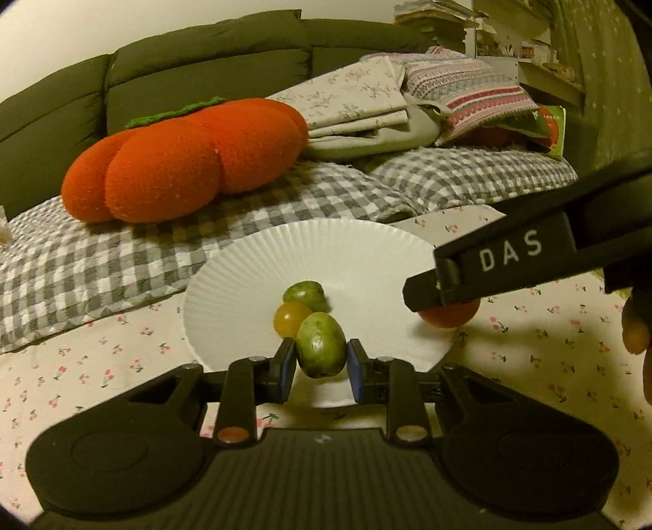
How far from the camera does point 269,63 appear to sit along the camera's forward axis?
0.666 metres

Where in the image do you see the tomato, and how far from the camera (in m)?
(448, 316), 0.144 m

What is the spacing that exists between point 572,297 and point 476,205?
192 millimetres

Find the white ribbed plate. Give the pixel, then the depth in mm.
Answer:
[245,277], 263 mm

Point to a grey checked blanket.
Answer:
(102, 261)

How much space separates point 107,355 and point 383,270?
26.6 centimetres

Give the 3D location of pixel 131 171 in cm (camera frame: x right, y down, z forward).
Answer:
(-18.5, -10.0, 24.0)

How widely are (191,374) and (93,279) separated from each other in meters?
0.258

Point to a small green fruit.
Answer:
(307, 296)

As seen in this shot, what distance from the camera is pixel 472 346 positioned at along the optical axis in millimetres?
210

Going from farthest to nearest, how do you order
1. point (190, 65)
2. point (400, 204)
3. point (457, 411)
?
point (190, 65) > point (400, 204) > point (457, 411)

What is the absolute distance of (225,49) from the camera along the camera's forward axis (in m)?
0.624

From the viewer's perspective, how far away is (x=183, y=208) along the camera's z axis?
11.05 inches

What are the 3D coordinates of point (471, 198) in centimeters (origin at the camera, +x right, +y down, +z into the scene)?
(22.2, -11.4, 40.4)

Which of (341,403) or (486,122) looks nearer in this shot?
(341,403)

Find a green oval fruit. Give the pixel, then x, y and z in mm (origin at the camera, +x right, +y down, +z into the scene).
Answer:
(321, 350), at (-1, 36, 141)

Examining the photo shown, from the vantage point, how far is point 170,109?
628 millimetres

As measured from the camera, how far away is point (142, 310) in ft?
0.864

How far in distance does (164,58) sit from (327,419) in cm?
90.3

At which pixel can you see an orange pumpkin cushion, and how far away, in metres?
(179, 159), 0.257 metres

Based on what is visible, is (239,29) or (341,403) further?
(239,29)

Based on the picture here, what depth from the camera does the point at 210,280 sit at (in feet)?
0.802

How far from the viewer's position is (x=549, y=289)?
248mm
